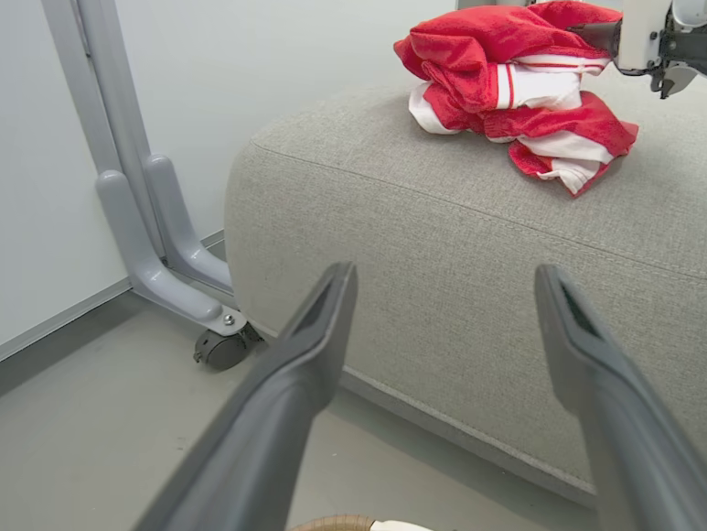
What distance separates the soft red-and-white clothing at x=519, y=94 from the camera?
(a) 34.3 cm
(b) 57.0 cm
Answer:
(a) 34.3 cm
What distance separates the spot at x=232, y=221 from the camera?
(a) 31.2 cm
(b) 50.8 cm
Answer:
(b) 50.8 cm
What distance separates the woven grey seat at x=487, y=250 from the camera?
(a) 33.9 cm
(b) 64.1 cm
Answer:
(a) 33.9 cm
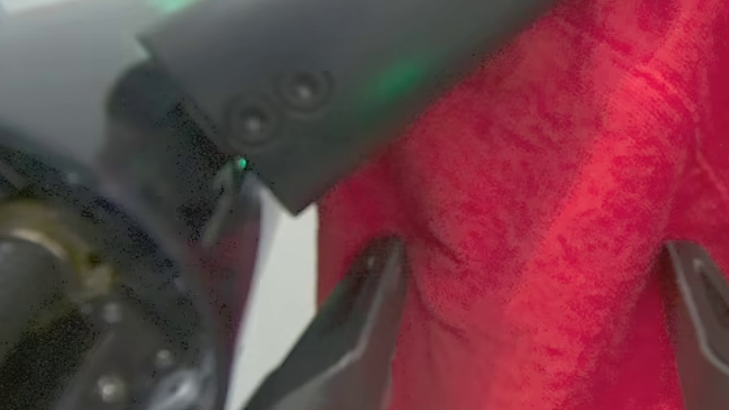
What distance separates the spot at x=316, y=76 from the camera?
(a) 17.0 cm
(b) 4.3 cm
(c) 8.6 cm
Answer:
(c) 8.6 cm
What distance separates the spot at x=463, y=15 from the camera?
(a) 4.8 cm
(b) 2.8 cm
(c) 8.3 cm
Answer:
(c) 8.3 cm
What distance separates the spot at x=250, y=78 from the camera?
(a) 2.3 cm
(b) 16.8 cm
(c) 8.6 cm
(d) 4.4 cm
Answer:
(c) 8.6 cm
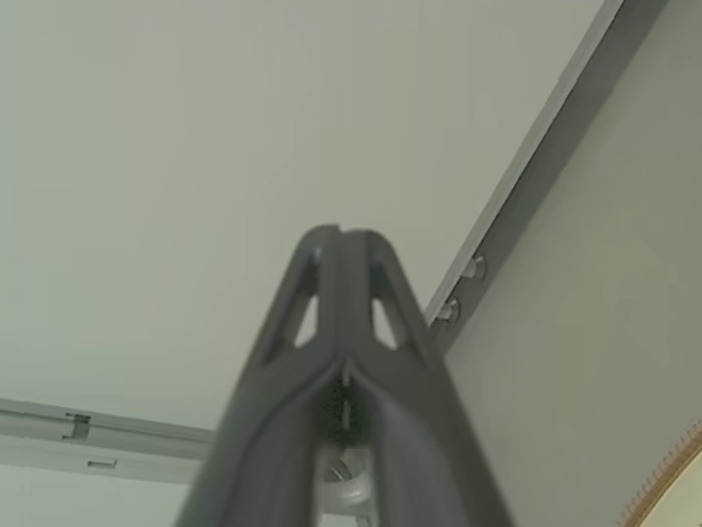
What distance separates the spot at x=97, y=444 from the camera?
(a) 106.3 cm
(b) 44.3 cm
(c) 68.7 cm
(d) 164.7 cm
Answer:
(a) 106.3 cm
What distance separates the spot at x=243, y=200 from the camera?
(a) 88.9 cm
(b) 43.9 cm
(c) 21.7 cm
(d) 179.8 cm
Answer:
(a) 88.9 cm
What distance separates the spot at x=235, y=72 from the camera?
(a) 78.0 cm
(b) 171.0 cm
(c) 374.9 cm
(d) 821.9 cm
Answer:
(a) 78.0 cm
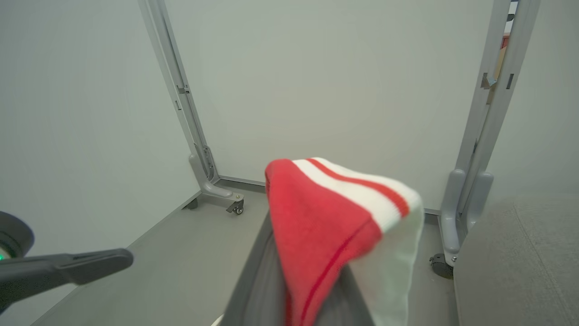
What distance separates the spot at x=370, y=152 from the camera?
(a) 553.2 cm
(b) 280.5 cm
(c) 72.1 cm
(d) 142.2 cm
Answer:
(c) 72.1 cm
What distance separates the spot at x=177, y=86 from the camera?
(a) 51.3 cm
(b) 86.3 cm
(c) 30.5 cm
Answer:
(b) 86.3 cm
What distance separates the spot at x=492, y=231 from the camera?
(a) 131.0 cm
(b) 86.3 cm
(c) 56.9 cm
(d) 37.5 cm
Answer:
(d) 37.5 cm
